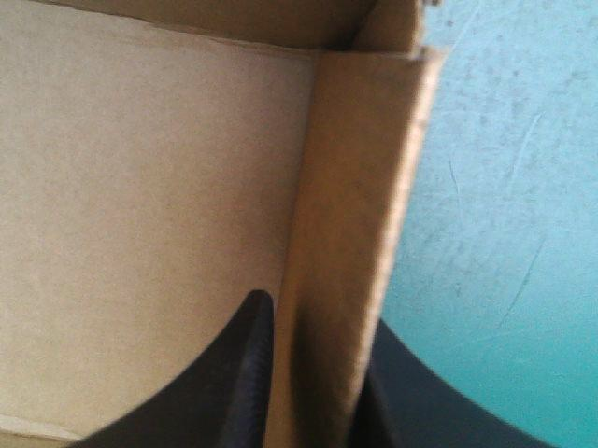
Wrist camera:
Q1. Would you say the surface at (529, 171) lies more than 30 cm from where the camera is?
A1. no

Q2. Length of the straight line joining the surface at (529, 171) and the surface at (499, 168)?
A2. 1.2 cm

Q3. Tell me how far into the scene the surface at (100, 159) sits, measured from the camera.
A3. 17.6 cm

Q4. how far is the surface at (565, 204) from the surface at (284, 91) in real life
A4. 11.9 cm

Q5. Need depth of the surface at (201, 141) from the camera.
A5. 17.6 cm

Q6. I'd like the distance from the camera to the surface at (499, 168).
A6. 18.0 cm

